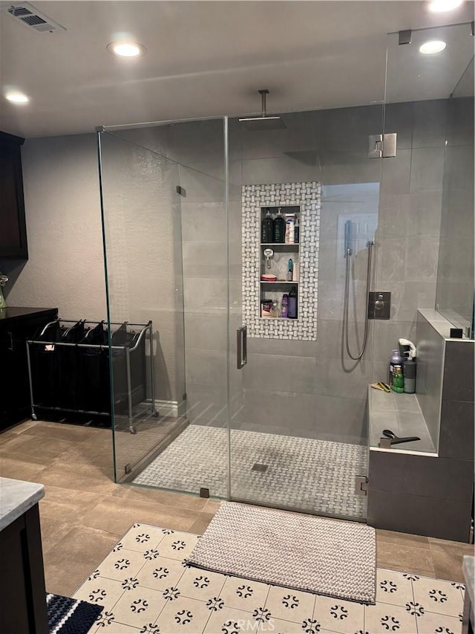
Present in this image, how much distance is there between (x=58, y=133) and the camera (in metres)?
3.77

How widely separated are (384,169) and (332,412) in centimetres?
160

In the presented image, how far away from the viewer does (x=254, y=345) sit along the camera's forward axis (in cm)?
282

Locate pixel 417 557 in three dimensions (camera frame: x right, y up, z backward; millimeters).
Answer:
(870, -1163, -2164)

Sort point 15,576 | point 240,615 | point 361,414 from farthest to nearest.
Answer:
point 361,414, point 240,615, point 15,576

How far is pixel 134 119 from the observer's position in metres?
3.35

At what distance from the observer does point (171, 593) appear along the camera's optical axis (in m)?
1.95

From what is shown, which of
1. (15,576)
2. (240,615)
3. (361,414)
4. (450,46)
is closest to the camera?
(15,576)

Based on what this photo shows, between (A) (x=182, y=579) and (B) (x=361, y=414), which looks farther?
(B) (x=361, y=414)

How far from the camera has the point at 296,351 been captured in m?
2.83

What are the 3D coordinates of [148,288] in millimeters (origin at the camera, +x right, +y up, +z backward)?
(-596, 194, -3006)

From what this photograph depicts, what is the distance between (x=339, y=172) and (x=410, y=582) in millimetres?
2069

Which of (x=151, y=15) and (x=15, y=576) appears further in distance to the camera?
(x=151, y=15)

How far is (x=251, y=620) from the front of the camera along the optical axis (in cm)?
180

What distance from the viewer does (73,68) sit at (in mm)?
2406

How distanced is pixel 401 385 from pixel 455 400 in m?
0.83

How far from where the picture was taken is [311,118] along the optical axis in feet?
8.34

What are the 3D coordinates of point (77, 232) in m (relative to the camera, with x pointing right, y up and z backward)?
(-1.41, 0.75, -3.94)

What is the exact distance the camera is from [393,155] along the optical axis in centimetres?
257

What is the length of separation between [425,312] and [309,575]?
174 centimetres

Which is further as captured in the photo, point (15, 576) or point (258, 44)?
point (258, 44)

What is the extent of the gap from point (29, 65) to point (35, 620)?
250cm

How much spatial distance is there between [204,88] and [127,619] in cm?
275
